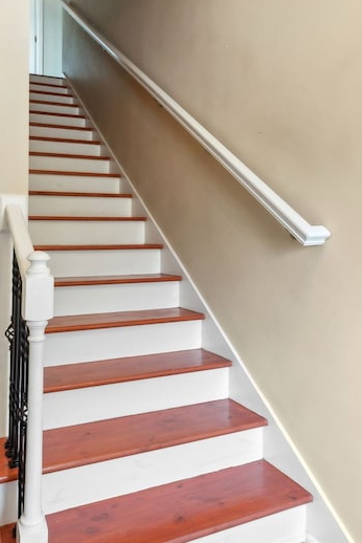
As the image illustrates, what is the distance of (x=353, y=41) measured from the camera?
1.42m

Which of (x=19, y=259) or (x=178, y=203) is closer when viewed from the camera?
(x=19, y=259)

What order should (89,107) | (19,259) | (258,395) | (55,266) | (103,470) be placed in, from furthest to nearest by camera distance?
(89,107), (55,266), (258,395), (103,470), (19,259)

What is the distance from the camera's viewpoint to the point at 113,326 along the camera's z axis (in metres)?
1.99

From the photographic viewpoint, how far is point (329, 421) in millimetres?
1638

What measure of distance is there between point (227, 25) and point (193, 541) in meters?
1.94

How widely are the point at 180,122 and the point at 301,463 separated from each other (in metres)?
1.46

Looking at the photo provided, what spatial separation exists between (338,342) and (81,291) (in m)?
1.13

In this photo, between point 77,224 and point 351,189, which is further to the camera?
point 77,224

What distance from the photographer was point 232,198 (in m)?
2.04

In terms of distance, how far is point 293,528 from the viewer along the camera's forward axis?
1723mm

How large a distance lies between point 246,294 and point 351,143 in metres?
0.76

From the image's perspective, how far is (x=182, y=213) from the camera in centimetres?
243

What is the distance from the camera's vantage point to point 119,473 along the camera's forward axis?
5.34ft

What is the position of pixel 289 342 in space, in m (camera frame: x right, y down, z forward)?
(0.38, 0.24, 1.77)

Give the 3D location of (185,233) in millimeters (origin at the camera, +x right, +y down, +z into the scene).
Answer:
(20, -202, 2413)

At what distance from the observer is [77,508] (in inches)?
62.1

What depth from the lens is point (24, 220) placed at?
5.03 ft

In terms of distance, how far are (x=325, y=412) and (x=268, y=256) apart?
0.57 metres

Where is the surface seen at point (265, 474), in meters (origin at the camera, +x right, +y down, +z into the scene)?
(0.30, 0.72, 1.83)

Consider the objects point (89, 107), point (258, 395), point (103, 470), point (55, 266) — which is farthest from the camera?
point (89, 107)

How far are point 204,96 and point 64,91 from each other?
2.74m
